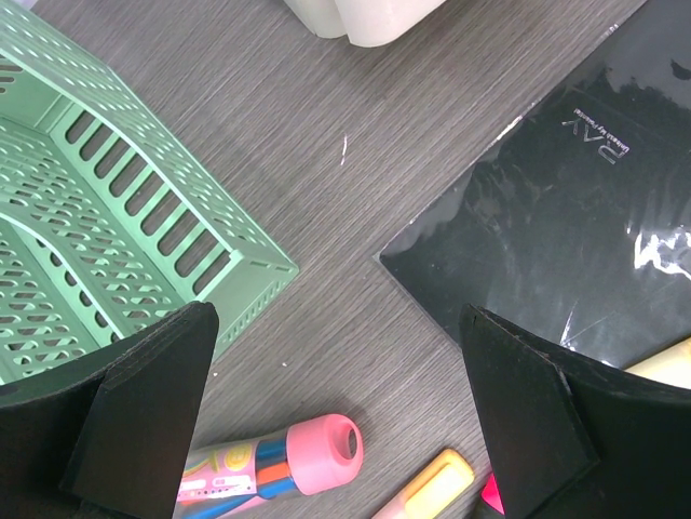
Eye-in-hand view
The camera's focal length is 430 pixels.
### If the orange highlighter near (447,476) were knocked directly away from the pink-capped marker tube near (313,456), would it slide toward the right or left edge of the picture?
right

### If the arm is centered on the orange highlighter near (447,476) and needs to be centered on the pink-capped marker tube near (313,456), does it move right or left in the camera view?
left

